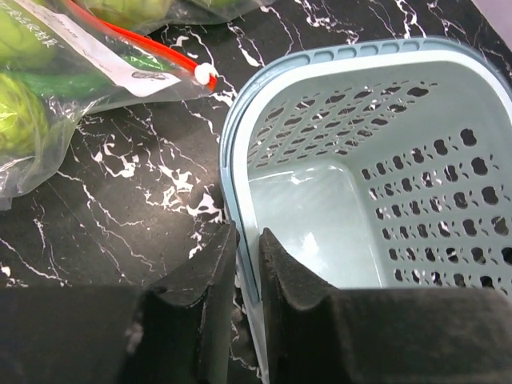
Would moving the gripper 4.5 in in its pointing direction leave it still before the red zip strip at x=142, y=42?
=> Yes.
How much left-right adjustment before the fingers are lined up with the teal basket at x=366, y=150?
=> Right by 11.6 cm.
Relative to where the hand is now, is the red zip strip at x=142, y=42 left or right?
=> Left.
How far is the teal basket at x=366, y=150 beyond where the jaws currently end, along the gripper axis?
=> Roughly 15.1 cm.
